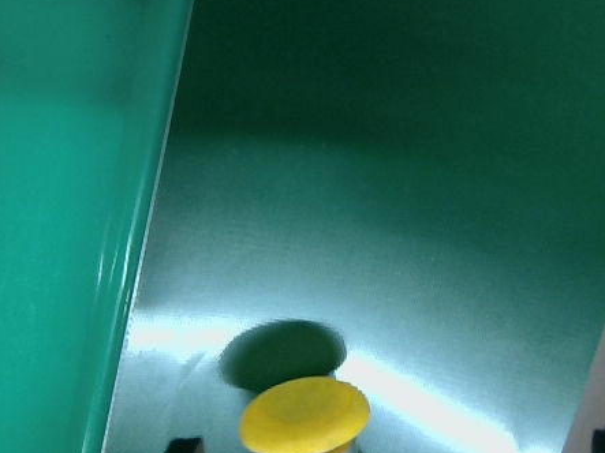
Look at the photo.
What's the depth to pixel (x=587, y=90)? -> 186 mm or so.
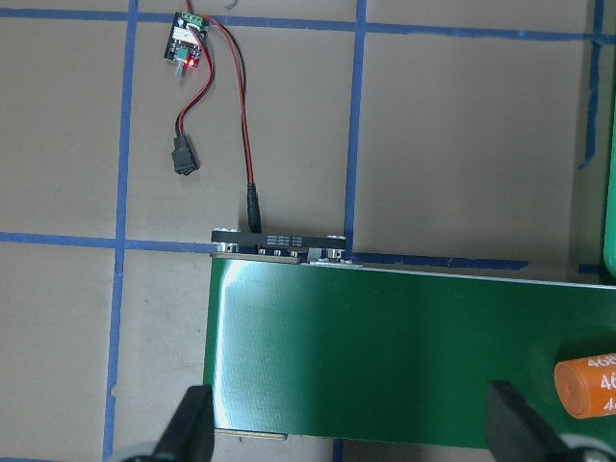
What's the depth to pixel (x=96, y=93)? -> 467 mm or so.
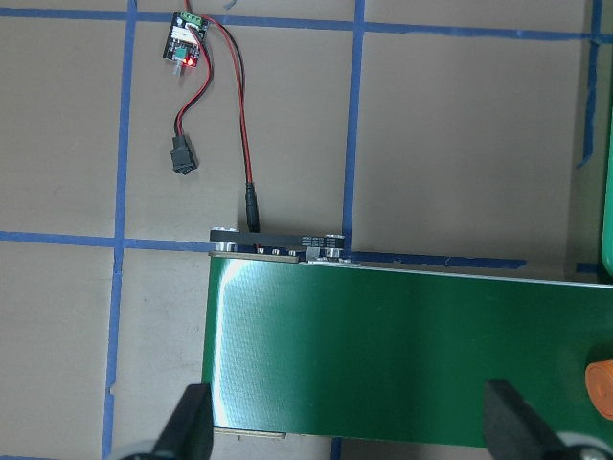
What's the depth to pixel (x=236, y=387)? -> 387 mm or so.
